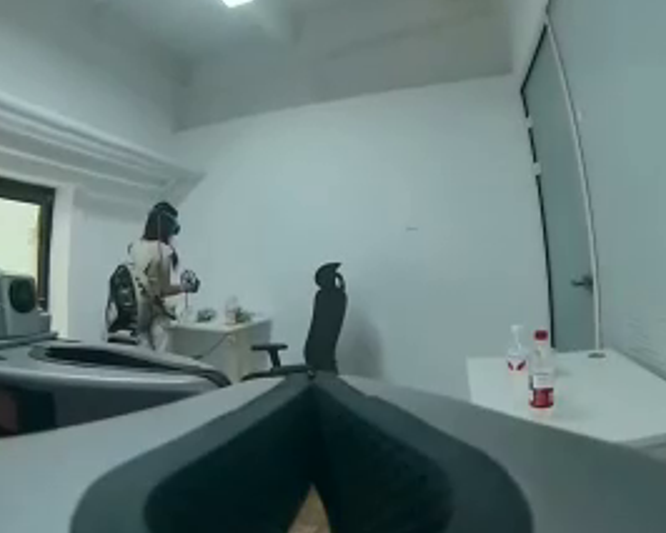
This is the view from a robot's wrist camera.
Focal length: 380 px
Q1. How far is the spot at (136, 76) from where the picture was taken (m)?
A1. 2.85 m

Q2. What's the depth of the spot at (584, 118) in this frame (m)?
A2. 1.39 m

Q3. Would you say the spot at (609, 421) sits under 0.41 m away from the camera? Return a boolean.
A3. False

Q4. How far is the spot at (356, 116) from where the picture was taken (m)?
A4. 2.80 m

Q5. Between the spot at (496, 163) and the spot at (356, 116), what's the distance (m)?
A5. 1.12 m

Q6. Please tell me the depth of the spot at (496, 163) as seen from the camera. (Unit: m)
A6. 2.49 m

Q7. Find the depth of the spot at (421, 253). (Unit: m)
A7. 2.68 m

